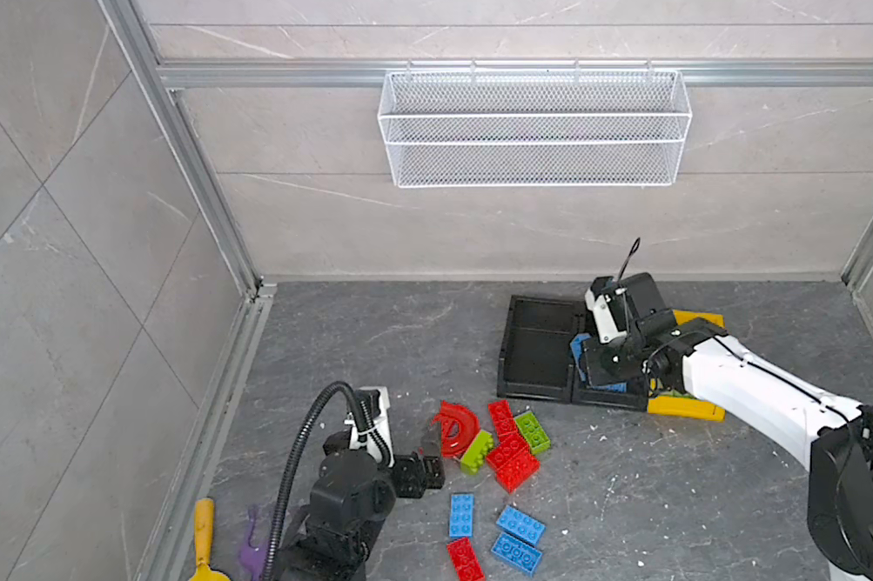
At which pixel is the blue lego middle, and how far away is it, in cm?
(511, 520), 90.5 cm
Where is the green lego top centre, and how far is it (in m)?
(538, 440), 0.991 m
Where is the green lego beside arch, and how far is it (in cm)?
(480, 446), 96.9 cm
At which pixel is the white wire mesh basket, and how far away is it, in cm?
(575, 135), 95.8 cm
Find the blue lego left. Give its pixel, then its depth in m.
(463, 507), 0.918 m
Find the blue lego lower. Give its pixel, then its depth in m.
(521, 554), 0.870 m
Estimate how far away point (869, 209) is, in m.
1.149
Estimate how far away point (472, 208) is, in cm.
115.0
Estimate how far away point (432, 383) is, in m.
1.081
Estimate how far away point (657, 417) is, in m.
1.030
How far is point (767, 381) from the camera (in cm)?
60.5
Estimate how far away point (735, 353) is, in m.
0.639
